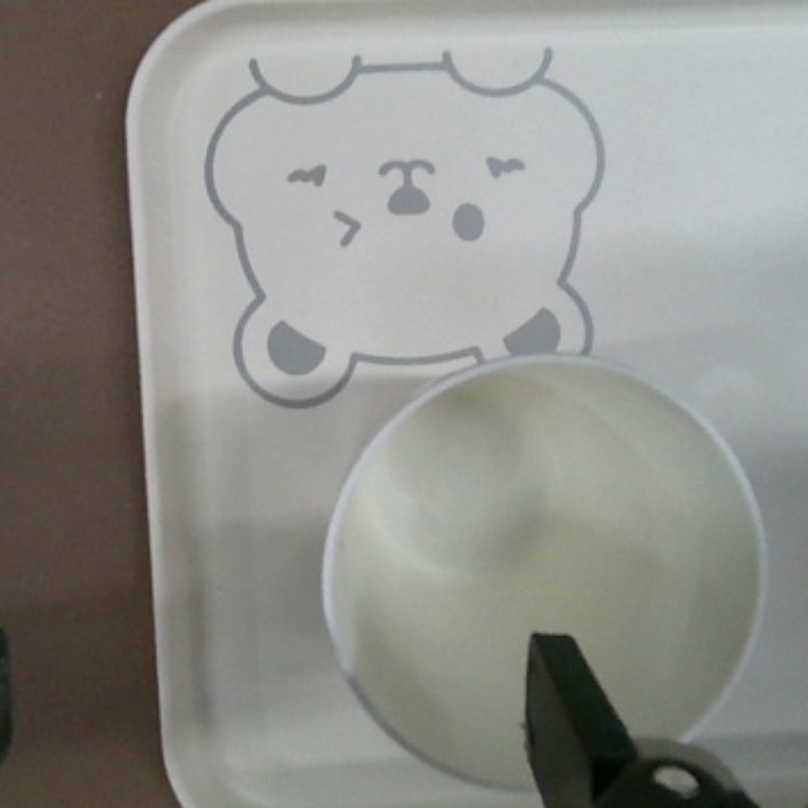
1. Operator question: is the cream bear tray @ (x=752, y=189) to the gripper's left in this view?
no
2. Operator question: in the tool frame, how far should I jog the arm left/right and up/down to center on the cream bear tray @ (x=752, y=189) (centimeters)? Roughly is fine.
12 cm to the right and 10 cm up
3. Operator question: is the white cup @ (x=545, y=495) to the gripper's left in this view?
no
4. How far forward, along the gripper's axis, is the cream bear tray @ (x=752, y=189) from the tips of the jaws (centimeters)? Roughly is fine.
8 cm
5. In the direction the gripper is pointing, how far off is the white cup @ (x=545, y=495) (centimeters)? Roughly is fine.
7 cm
